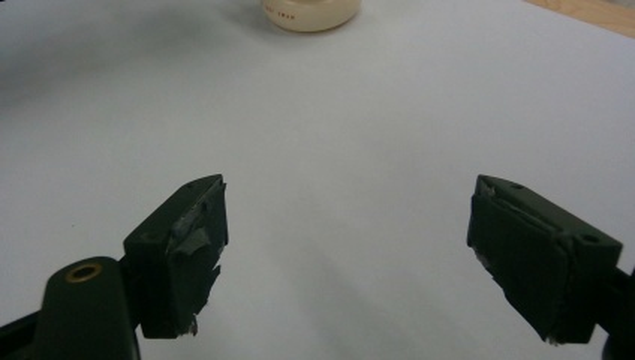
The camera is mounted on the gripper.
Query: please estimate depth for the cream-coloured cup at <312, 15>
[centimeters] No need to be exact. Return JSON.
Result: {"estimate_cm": 30}
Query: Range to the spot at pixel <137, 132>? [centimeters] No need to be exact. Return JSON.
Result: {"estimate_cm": 25}
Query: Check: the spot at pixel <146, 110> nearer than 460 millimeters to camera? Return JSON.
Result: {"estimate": true}
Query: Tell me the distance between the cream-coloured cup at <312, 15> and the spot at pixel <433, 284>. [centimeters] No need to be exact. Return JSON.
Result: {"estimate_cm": 25}
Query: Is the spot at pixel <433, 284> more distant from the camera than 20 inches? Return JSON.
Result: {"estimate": false}
